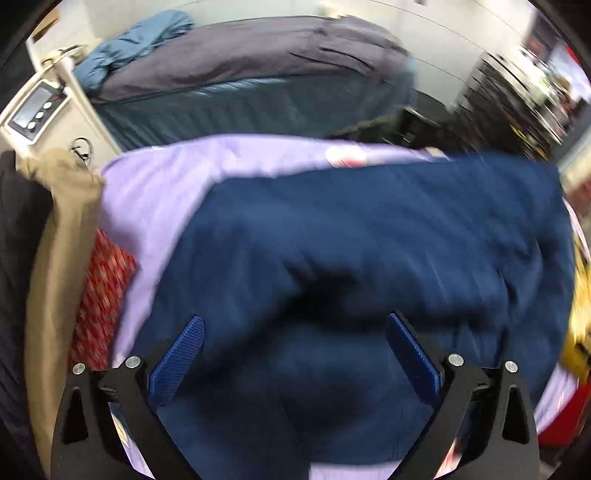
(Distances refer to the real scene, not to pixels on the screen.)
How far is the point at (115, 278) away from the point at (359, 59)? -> 820mm
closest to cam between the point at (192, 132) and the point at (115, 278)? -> the point at (115, 278)
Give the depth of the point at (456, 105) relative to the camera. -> 924mm
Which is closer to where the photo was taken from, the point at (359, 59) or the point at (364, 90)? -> the point at (359, 59)
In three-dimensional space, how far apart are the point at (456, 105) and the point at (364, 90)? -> 888mm
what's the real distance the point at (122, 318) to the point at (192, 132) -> 1002mm
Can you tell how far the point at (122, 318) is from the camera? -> 264mm
